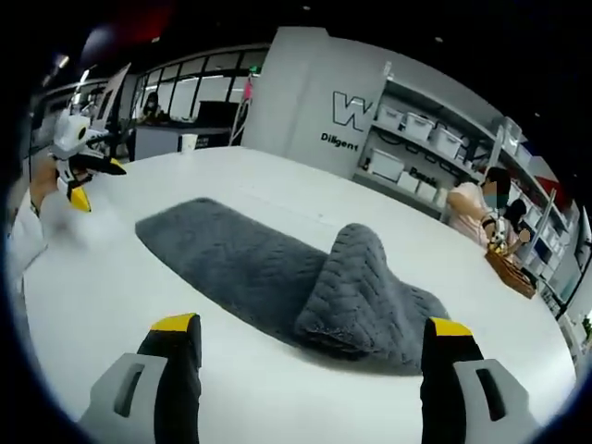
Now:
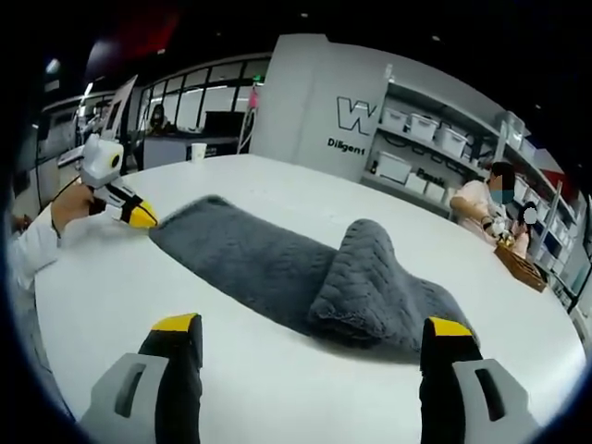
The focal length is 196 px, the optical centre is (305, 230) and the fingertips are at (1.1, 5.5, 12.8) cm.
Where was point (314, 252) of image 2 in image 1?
[302, 256]
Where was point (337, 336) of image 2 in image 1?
[324, 348]
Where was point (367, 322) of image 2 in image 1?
[356, 338]
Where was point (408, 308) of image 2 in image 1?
[398, 320]
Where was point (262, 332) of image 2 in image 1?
[248, 341]
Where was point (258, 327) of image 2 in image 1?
[244, 336]
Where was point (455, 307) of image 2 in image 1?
[444, 315]
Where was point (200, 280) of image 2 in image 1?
[185, 284]
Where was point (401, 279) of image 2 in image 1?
[392, 288]
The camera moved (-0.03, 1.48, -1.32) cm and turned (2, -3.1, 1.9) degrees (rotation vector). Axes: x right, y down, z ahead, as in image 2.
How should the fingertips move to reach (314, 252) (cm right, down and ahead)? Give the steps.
In image 1: (302, 256)
Lens distortion: small
With the camera's turn undone = (302, 256) rotated by (-2, 3.1, -1.9) degrees = (314, 263)
Shift in y = 263 - 252 = 11 px
Pixels from centre = 263 - 230 = 33 px
Depth = (focal length * move down - pixels from centre * move ahead) / shift = (196 * 1.48 - 33 * (-1.32)) / 11 = (290.08 - (-43.56)) / 11 = 333.64 / 11 = 30.3 cm
Right of the camera = (x - centre x) * depth / focal length = (314 - 305) * 30.3 / 196 = 1.4 cm
Down from the camera = (y - centre y) * depth / focal length = (252 - 230) * 30.3 / 196 = 3.4 cm
From the fingertips = (right, down, depth) - fingertips = (1.4, 3.4, 30.3) - (1.1, 5.5, 12.8) = (0.3, -2.1, 17.5) cm
Is that point where the fingertips would close? no
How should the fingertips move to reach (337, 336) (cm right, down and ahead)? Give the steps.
In image 1: (324, 348)
Lens distortion: too large to triangulate
Depth ~ 18.6 cm
Right of the camera ~ 3.4 cm
Down from the camera ~ 11.3 cm
From the fingertips = (right, down, depth) - fingertips = (3.4, 11.3, 18.6) - (1.1, 5.5, 12.8) = (2.3, 5.8, 5.8) cm
Is that point where the fingertips would close? no
